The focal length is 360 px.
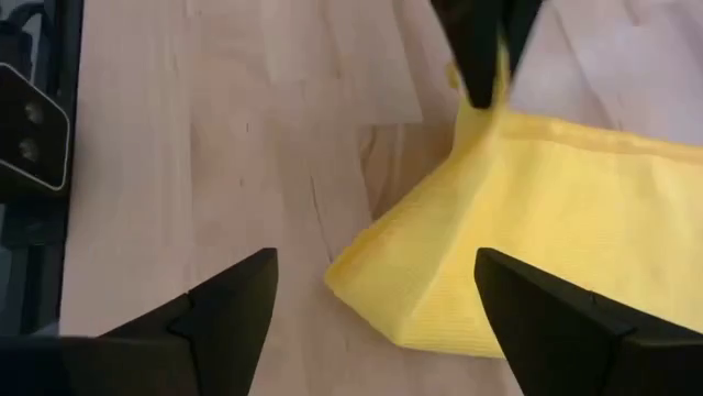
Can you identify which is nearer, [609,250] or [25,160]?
[25,160]

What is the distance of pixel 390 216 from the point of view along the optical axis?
189 mm

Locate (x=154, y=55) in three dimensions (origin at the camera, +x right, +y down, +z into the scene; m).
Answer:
(-0.115, -0.083, 0.204)

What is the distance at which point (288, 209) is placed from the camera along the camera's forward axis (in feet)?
0.612

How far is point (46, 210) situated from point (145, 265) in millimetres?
52

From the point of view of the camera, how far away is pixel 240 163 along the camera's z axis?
0.626 feet

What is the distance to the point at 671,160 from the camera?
0.247m

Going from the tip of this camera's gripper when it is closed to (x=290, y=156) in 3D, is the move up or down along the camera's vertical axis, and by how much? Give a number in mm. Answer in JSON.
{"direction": "up", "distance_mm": 42}

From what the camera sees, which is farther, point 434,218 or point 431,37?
point 431,37

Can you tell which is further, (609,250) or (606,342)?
(609,250)

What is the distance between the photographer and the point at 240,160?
192 millimetres

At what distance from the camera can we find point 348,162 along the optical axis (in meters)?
0.202

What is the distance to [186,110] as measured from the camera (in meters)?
0.196

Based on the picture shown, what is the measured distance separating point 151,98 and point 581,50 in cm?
30.2

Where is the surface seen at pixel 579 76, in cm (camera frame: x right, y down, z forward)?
(16.7, -9.1, 26.0)

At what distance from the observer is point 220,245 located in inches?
6.85

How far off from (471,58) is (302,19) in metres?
0.142

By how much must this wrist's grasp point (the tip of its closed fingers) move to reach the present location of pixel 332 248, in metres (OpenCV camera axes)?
(-0.021, 0.006, 0.074)

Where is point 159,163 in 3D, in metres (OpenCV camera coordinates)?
(-0.100, -0.019, 0.183)

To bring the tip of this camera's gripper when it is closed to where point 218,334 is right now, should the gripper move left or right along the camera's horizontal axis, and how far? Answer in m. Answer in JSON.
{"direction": "left", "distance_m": 0.036}

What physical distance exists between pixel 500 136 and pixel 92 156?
23.1 centimetres

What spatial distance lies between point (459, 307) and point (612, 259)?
4.23 inches

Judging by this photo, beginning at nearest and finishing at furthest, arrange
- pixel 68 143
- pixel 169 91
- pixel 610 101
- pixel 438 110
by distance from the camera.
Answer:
pixel 68 143, pixel 169 91, pixel 438 110, pixel 610 101

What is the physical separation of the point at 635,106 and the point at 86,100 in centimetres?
35.8

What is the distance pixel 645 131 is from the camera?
0.253m

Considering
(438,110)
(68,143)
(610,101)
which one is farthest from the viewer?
(610,101)

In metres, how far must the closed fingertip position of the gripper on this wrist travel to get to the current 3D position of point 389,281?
0.068
